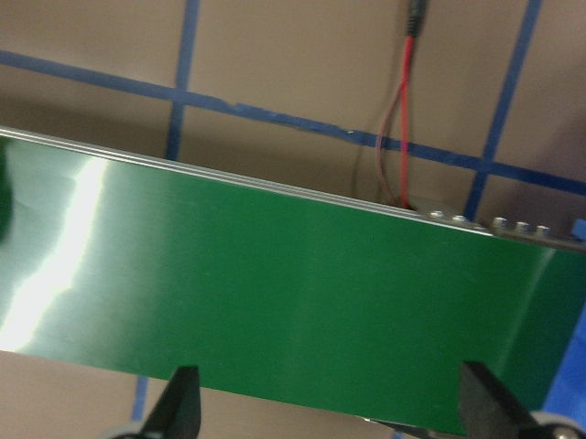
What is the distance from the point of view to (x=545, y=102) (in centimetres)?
30.8

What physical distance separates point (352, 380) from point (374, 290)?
6.9 centimetres

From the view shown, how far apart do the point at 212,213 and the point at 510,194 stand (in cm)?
22.7

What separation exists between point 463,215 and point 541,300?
0.084 meters

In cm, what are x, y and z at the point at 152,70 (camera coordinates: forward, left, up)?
(30.7, 10.6, 10.6)

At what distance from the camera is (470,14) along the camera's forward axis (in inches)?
11.54

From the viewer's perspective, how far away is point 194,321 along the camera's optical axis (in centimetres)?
28.3

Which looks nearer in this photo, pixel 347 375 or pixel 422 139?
pixel 347 375

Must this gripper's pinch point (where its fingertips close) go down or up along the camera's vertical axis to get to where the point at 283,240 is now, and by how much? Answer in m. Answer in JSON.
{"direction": "up", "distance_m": 0.045}

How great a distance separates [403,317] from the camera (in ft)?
0.918

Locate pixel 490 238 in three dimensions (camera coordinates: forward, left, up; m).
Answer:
(0.263, -0.119, -0.013)

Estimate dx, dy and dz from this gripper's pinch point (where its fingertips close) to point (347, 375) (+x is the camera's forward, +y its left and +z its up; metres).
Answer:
(0.132, -0.023, -0.049)

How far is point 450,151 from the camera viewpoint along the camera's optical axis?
12.54 inches

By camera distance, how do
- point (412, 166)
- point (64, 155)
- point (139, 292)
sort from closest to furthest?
point (64, 155)
point (139, 292)
point (412, 166)

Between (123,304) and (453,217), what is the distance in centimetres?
22.6

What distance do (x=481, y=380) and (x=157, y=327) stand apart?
0.217m

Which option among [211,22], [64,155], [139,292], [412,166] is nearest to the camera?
[64,155]

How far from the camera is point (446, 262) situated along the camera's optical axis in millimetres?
268

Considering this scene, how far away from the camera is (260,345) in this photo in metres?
0.286

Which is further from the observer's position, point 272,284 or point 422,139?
point 422,139

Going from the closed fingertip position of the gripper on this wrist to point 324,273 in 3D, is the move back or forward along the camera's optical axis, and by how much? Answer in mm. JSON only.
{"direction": "forward", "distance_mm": 112}

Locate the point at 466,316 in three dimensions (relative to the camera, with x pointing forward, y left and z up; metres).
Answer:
(0.278, -0.111, -0.066)

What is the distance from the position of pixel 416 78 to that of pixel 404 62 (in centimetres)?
1.4

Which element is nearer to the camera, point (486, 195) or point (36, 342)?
point (36, 342)

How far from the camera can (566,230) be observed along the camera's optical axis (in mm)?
333

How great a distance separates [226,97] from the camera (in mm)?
311

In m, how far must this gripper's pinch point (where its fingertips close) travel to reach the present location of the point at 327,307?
0.120
